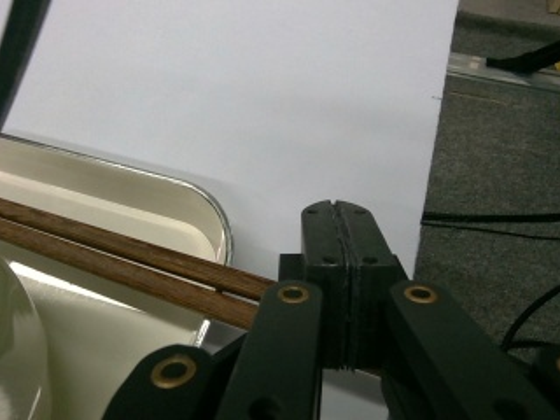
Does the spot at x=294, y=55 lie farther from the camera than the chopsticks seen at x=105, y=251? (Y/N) Y
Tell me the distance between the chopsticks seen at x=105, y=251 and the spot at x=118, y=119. approx. 8.6 centimeters
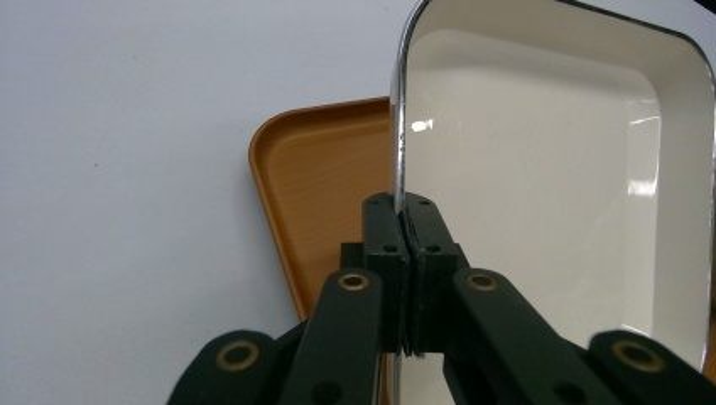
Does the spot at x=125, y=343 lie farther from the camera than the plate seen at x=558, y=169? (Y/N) N
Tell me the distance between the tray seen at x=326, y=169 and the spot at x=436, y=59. approx. 7.9 centimeters
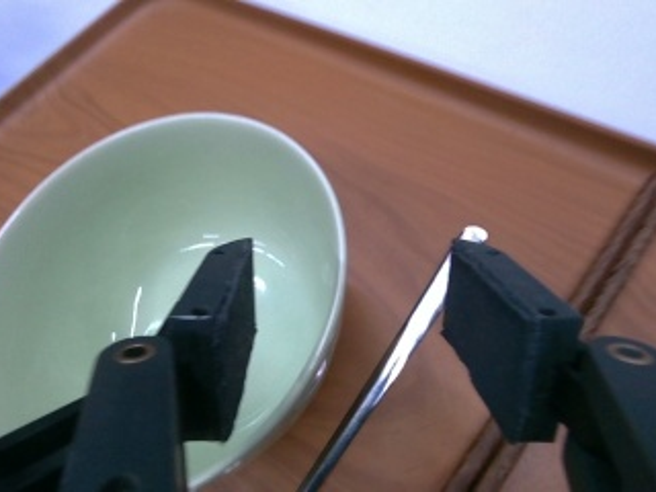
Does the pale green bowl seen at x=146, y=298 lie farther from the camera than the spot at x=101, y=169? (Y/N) Y
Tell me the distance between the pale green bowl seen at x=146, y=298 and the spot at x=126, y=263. approx. 1.7 centimeters
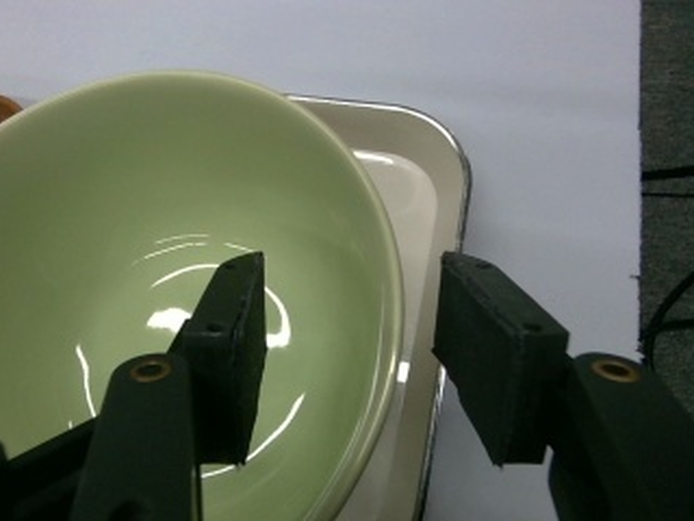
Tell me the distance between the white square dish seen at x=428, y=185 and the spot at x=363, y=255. approx. 7.5 centimeters
